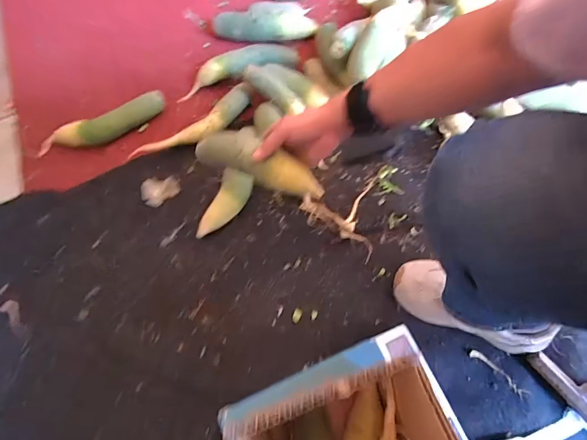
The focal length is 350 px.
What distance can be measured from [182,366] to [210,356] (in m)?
0.044

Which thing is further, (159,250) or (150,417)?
(159,250)

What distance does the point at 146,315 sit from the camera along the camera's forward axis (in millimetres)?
595

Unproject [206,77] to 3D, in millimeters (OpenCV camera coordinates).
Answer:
(-189, -310, 770)

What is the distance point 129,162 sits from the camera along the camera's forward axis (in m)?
0.703

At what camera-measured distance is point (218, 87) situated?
78.9cm

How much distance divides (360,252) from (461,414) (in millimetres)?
291

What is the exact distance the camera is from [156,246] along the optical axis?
647 mm

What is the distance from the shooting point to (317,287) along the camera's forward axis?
24.57 inches

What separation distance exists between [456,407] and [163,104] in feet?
2.535

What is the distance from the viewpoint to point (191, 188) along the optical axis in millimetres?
704

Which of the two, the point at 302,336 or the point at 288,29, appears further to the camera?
the point at 288,29

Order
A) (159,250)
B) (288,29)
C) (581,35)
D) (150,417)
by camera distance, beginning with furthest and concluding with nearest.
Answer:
(288,29) > (159,250) > (150,417) > (581,35)

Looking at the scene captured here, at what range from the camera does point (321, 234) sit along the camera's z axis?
649 millimetres

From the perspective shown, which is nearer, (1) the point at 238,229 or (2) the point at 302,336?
(2) the point at 302,336

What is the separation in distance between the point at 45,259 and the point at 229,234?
0.345 meters

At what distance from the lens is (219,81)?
2.596ft

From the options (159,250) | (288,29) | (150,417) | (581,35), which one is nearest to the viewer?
(581,35)

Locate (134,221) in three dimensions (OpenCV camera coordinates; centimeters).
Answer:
(-29.9, 0.3, 66.9)

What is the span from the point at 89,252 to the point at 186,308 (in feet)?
0.724

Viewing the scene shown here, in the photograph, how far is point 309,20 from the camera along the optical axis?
849mm

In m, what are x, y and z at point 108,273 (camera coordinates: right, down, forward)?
(-0.329, 0.096, 0.631)

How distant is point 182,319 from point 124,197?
0.273 meters
